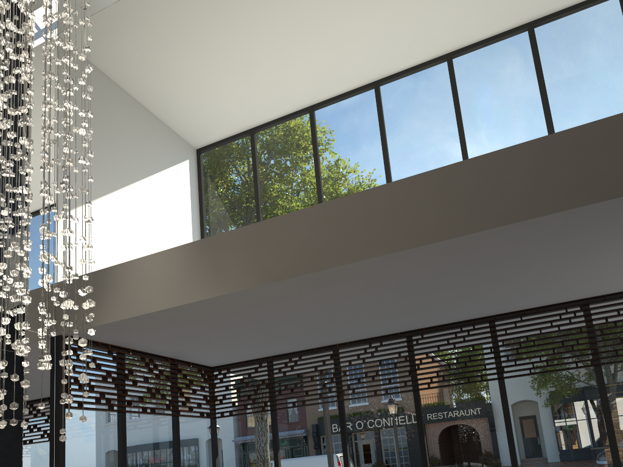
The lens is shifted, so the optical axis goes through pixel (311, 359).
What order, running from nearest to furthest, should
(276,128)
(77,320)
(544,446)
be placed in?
1. (77,320)
2. (544,446)
3. (276,128)

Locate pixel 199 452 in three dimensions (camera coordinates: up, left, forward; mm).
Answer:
(-1113, 1348, 6301)

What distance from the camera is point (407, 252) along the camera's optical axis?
3.47 metres

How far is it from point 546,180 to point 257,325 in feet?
8.89

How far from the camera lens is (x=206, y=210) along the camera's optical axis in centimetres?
716

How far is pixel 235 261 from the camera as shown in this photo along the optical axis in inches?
157

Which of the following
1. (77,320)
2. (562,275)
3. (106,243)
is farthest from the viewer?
(106,243)

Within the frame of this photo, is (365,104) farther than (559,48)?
Yes

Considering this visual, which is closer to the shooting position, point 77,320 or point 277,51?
point 77,320

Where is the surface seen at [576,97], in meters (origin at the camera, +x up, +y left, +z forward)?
(2.68, -2.71, 5.37)

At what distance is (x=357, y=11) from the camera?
210 inches

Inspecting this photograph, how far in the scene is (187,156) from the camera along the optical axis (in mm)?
7123

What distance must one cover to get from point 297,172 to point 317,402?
115 inches

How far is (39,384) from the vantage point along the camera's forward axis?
175 inches

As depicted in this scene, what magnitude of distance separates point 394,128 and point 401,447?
12.1 feet

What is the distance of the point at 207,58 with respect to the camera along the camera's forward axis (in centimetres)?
576

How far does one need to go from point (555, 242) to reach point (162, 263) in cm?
296

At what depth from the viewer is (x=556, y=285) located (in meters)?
4.51

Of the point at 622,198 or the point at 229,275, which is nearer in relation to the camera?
the point at 622,198

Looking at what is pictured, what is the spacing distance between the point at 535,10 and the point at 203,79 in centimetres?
367

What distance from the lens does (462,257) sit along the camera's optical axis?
12.0ft

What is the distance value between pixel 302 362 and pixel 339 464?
127cm

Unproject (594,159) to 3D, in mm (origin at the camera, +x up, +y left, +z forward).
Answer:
(1161, -1639, 3037)
